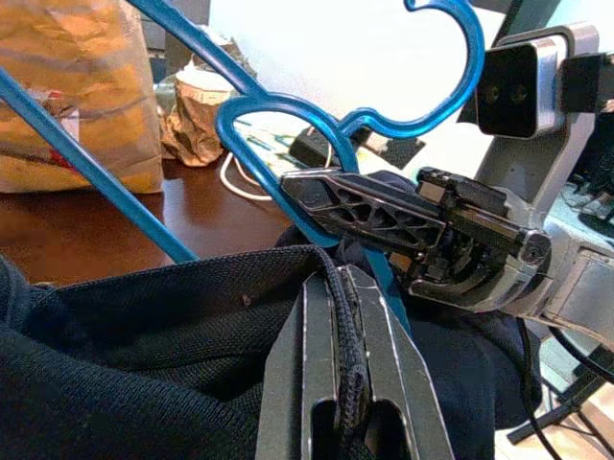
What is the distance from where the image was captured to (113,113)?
41.2cm

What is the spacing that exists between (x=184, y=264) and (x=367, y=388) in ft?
0.22

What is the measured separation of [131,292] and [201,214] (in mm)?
385

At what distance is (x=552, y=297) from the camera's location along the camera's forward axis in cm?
20.0

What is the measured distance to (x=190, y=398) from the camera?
90mm

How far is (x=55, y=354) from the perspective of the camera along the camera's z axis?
0.10 metres

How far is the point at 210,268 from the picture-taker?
11.0cm

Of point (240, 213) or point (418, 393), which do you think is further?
point (240, 213)

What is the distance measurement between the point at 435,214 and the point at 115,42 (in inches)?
14.78

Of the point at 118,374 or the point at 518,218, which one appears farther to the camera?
the point at 518,218

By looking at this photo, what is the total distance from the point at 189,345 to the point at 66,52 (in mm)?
364

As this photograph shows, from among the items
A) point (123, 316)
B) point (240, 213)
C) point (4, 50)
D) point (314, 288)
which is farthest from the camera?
point (240, 213)

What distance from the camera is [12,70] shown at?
345 millimetres

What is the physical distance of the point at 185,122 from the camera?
1.874 ft

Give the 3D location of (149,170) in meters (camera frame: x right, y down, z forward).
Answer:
(-0.196, -0.072, 0.472)

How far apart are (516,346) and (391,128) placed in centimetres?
18.0

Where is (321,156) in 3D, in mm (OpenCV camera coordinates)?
(16, -109, 586)

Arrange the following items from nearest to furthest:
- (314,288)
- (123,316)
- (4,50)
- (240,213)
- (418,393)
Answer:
(418,393), (314,288), (123,316), (4,50), (240,213)

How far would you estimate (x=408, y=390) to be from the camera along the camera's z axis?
0.206ft

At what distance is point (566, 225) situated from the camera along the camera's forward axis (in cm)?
20.0

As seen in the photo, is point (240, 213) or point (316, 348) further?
point (240, 213)

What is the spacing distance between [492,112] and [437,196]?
2.04 inches

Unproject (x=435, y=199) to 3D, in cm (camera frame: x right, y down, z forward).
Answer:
(5.4, -1.3, 17.1)
